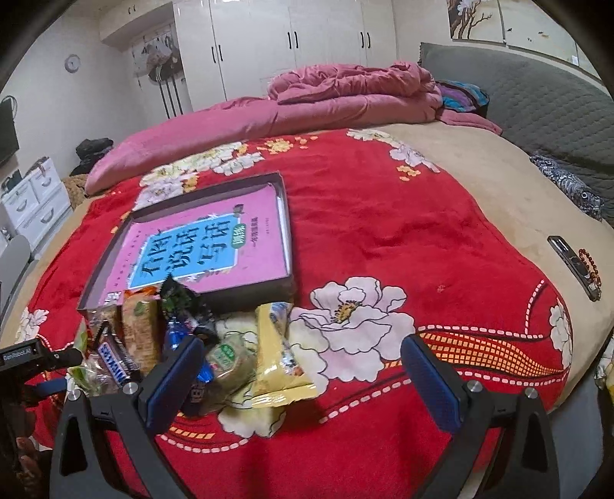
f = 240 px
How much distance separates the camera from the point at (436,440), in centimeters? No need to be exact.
11
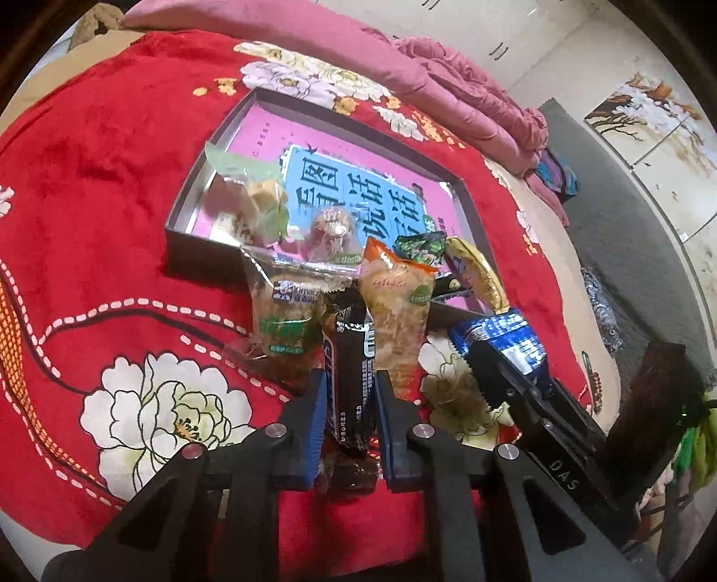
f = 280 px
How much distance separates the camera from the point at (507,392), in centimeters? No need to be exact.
13
